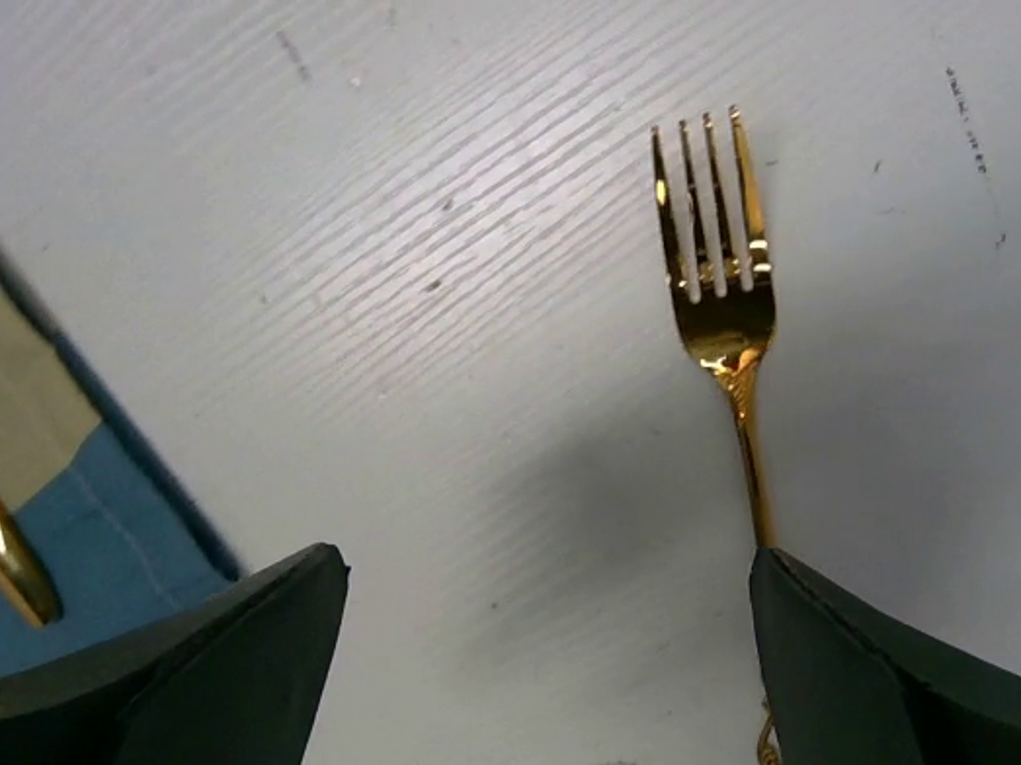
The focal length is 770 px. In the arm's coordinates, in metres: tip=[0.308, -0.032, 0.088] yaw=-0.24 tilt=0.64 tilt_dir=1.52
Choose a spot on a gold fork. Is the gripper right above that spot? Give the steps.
Gold fork: pixel (723, 326)
Spot straight below the gripper: (594, 470)
Offset right in the picture ≈ 0.034 m
Offset up in the picture ≈ 0.041 m
Picture right, in the arm's axes = (cos(yaw), sin(yaw)) = (cos(-0.24), sin(-0.24)) = (0.971, -0.238)
Picture up, in the arm's axes = (-sin(yaw), cos(yaw)) = (0.238, 0.971)
Move = offset right · picture right + offset up · picture up = 0.034 · (0.971, -0.238) + 0.041 · (0.238, 0.971) = (0.043, 0.032) m
New position = tip + move = (0.308, -0.032) + (0.043, 0.032) = (0.351, 0.000) m
Distance to move = √(0.043² + 0.032²) = 0.054 m
Lined up (within 0.02 m)? 0.054 ≥ 0.02, so no
